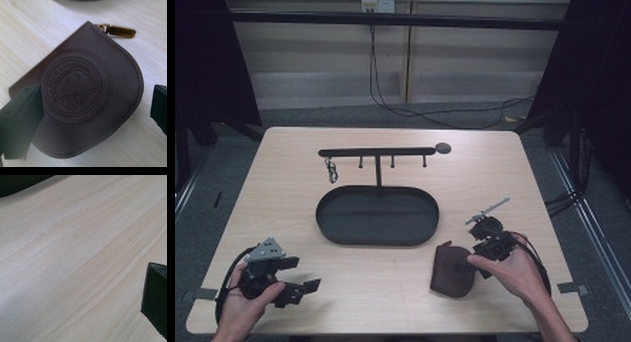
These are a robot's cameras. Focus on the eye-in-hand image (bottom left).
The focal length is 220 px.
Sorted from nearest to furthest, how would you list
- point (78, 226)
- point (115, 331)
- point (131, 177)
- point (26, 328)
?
point (26, 328)
point (115, 331)
point (78, 226)
point (131, 177)

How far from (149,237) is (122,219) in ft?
0.090

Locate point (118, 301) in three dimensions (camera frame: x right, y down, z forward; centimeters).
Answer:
(2.3, 3.0, 16.6)

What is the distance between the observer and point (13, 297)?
138 millimetres

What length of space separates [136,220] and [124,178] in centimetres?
5.4

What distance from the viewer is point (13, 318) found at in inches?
5.18

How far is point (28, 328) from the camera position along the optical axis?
132 millimetres

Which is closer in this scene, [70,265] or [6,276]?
[6,276]

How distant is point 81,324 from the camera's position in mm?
147

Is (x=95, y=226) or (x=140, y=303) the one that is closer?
(x=140, y=303)

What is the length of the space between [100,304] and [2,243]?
0.266ft

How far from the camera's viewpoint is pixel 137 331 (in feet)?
0.524

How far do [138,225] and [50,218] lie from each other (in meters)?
0.082

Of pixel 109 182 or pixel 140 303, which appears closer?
pixel 140 303

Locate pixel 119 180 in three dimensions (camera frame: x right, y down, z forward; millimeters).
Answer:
(34, -78, 237)

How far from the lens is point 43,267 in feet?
0.514

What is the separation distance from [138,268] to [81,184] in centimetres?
9.2

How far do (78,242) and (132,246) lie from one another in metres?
0.047

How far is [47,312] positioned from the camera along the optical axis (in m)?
0.142

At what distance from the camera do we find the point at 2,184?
162mm

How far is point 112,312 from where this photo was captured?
6.29 inches

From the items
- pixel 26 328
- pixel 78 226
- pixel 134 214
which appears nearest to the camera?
pixel 26 328

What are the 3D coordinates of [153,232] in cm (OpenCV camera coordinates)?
(6.1, -2.3, 21.6)
